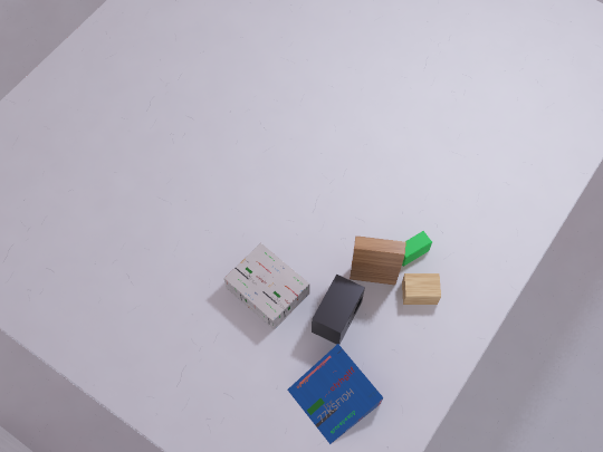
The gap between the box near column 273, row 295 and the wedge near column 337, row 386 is 9 centimeters.
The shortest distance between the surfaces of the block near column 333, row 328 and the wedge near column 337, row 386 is 1 centimeter.
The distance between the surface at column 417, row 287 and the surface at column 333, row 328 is 16 centimeters.
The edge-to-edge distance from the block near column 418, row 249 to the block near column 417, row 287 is 3 centimeters.
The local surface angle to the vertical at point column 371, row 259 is 0 degrees.
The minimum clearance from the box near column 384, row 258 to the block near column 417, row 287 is 1 centimeter.
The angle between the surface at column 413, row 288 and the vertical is 90 degrees.
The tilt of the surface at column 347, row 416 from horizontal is 22 degrees.
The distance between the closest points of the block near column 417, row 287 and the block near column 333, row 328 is 7 centimeters.
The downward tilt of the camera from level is 63 degrees.
